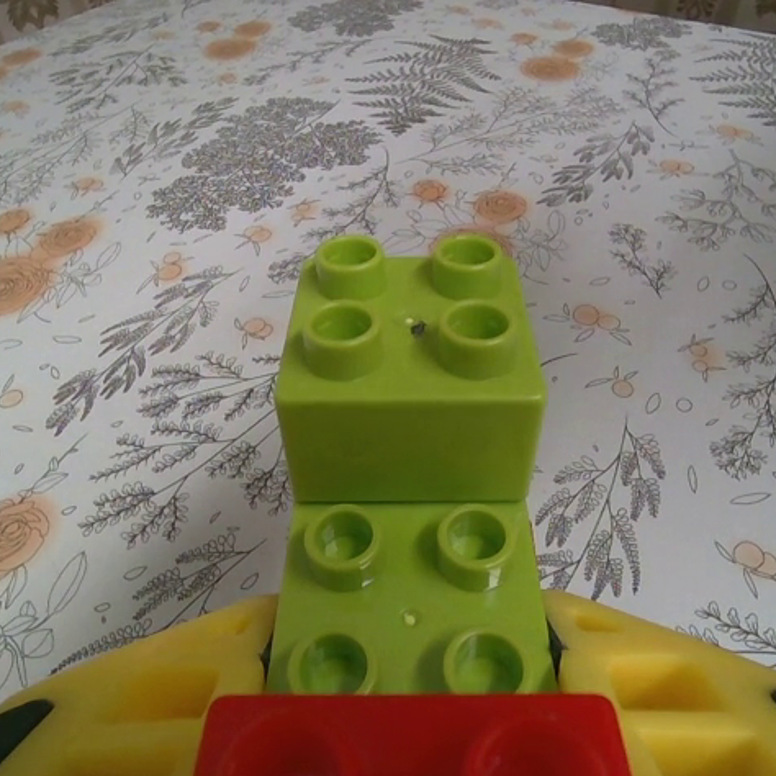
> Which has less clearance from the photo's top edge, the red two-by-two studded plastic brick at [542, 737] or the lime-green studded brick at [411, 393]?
the lime-green studded brick
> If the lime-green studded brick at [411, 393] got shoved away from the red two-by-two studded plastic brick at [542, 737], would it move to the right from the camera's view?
no
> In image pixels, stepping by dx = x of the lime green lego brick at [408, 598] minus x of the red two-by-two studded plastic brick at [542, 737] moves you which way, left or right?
left
